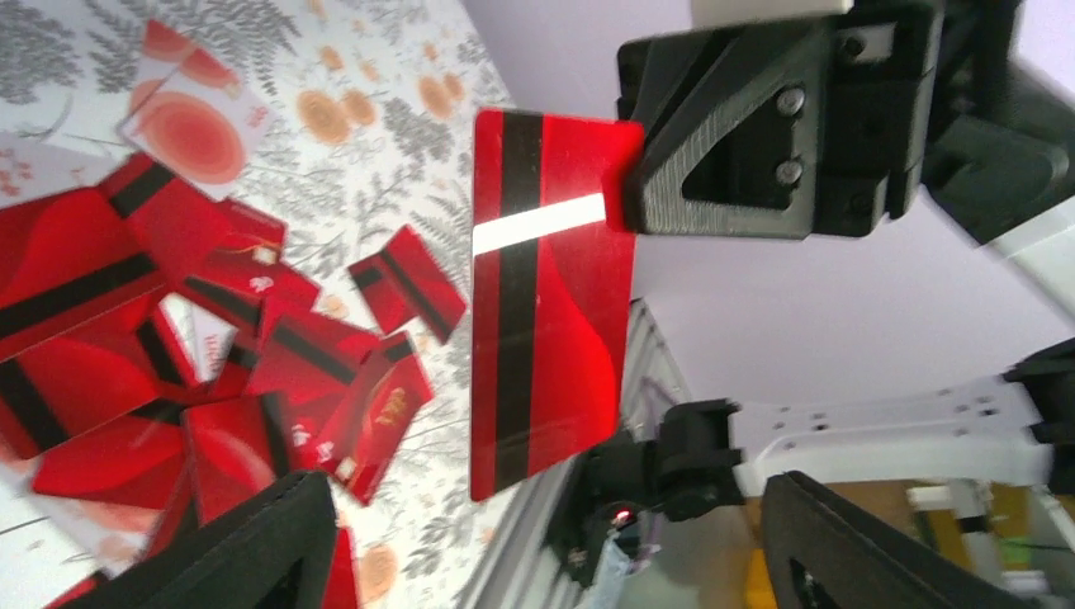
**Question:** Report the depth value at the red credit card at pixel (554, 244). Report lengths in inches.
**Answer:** Maybe 4.9 inches.

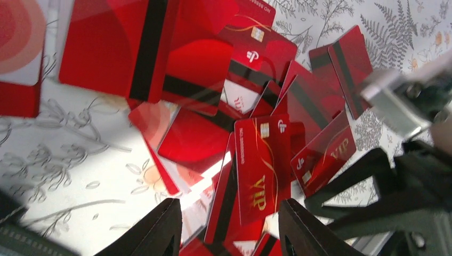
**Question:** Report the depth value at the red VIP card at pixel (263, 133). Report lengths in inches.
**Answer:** Maybe 7.2 inches.

